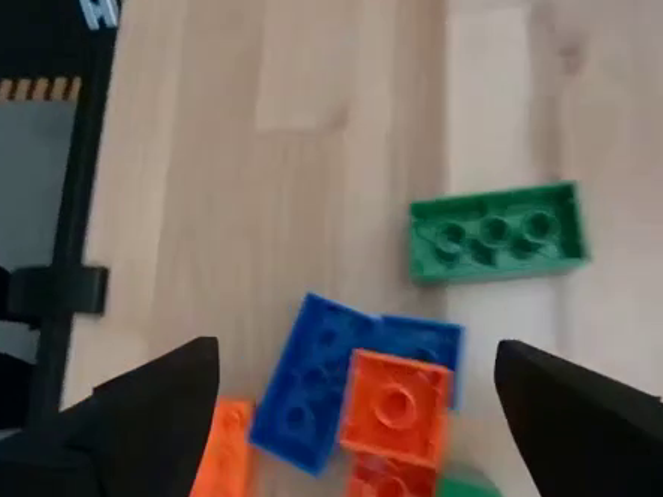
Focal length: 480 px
If you removed whichever of the orange block at (391,488) or the green block at (503,234) is further right in the image, which would remain? Format: JSON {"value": "the orange block"}
If I exchange the positions of the blue block at (294,428) and the small orange studded plastic brick at (397,401), which way does the small orange studded plastic brick at (397,401) travel in this photo, right or left? Format: JSON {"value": "left"}
After mirroring the image left-to-right, which would appear higher, the orange block at (391,488) or the small orange studded plastic brick at (397,401)? Format: JSON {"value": "the small orange studded plastic brick"}
To drag a cursor across this photo from the blue block at (294,428) to the small orange studded plastic brick at (397,401), which way would you move the mouse, right or left? Format: JSON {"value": "right"}
Working up from the photo's lower edge, would the orange block at (391,488) be met later than the green block at (503,234)? Format: JSON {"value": "no"}
